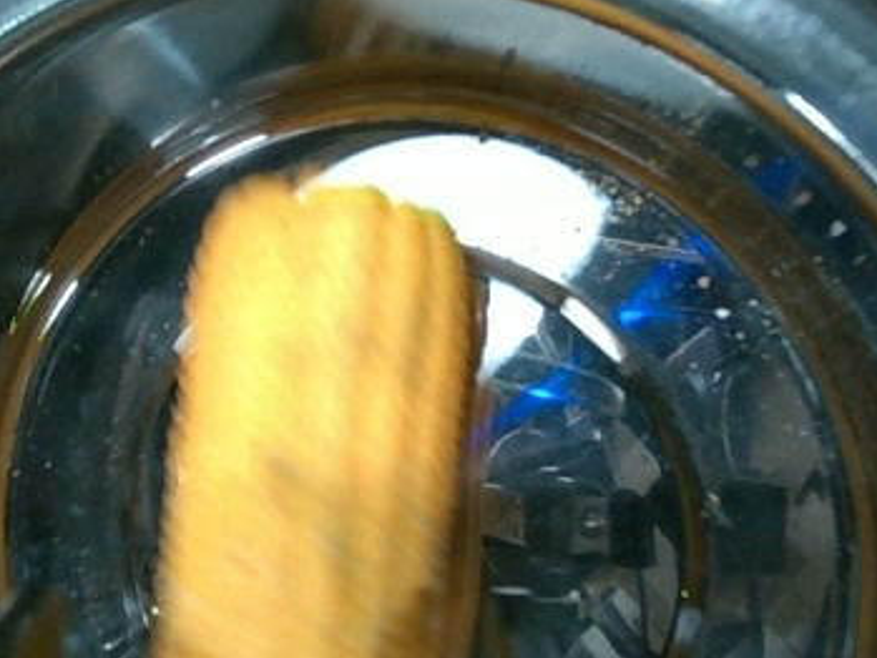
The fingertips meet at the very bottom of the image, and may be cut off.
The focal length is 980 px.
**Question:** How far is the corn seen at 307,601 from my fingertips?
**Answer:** 0.7in

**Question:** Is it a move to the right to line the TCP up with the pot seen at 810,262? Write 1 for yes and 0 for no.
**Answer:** 1

